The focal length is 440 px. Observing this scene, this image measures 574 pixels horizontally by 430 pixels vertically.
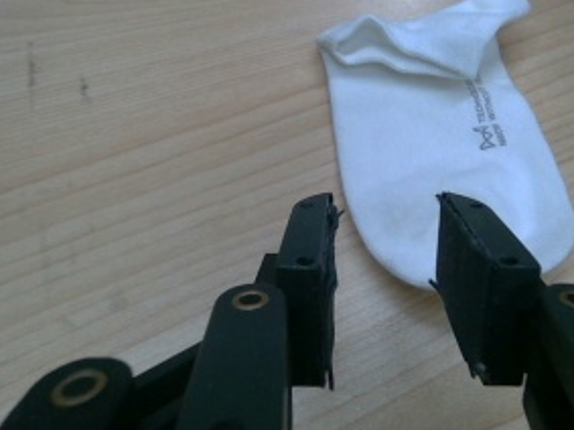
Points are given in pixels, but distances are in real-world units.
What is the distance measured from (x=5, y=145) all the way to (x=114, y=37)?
6.8 cm

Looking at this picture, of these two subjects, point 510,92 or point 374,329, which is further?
point 510,92

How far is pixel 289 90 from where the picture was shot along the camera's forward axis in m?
0.189

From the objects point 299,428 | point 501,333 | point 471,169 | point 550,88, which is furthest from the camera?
point 550,88

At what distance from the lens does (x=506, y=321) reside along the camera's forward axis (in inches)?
2.84

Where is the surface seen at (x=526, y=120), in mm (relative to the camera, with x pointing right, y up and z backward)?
(97, 38, -167)

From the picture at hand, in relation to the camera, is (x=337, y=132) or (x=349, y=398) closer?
(x=349, y=398)

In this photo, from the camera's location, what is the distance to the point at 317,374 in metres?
0.081

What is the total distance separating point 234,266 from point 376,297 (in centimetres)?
4.9

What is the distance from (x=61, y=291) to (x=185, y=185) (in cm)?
5.3

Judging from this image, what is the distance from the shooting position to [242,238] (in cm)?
15.8

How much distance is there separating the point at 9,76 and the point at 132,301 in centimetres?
12.6

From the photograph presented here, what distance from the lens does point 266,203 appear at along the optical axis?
164mm

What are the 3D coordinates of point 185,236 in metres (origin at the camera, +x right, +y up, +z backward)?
(-0.035, -0.007, -0.160)

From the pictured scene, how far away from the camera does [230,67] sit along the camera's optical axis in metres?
0.198

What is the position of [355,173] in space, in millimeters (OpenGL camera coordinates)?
(26, 15, -160)

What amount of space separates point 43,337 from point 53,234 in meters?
0.037

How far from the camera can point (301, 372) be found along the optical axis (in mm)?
81

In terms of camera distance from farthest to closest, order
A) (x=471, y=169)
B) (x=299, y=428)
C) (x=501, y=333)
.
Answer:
(x=471, y=169) → (x=299, y=428) → (x=501, y=333)

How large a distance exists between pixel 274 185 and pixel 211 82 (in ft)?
0.200

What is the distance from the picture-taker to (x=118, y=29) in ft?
0.707

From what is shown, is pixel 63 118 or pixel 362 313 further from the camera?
pixel 63 118

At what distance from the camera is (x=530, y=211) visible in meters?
0.146
